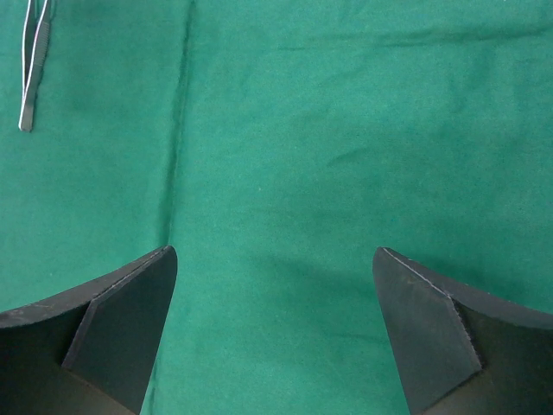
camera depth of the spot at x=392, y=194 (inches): 8.1
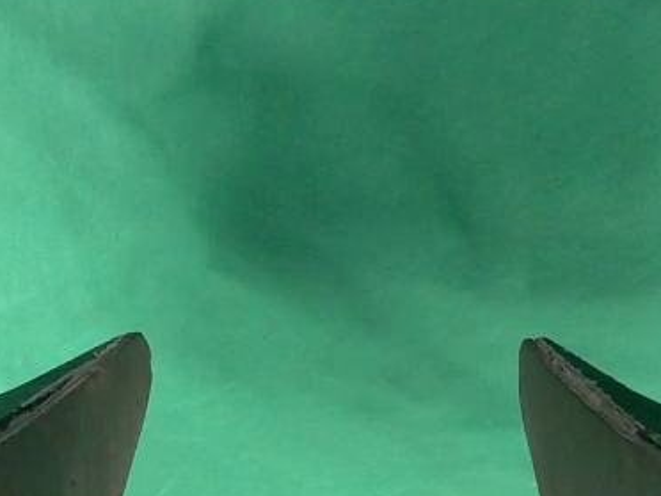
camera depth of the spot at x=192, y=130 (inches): 6.1
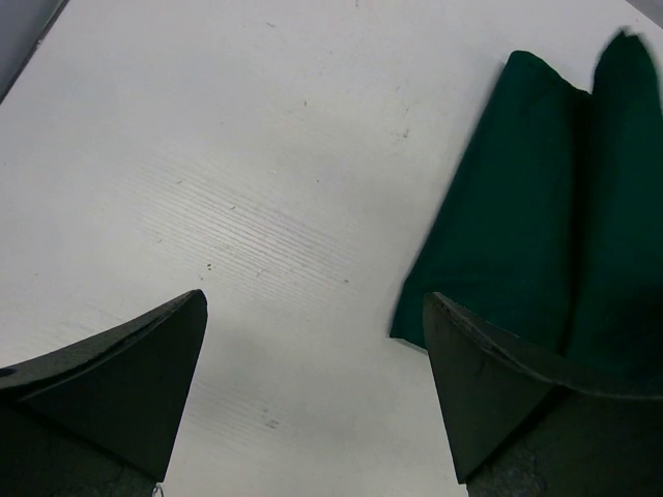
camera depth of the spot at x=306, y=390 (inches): 13.1
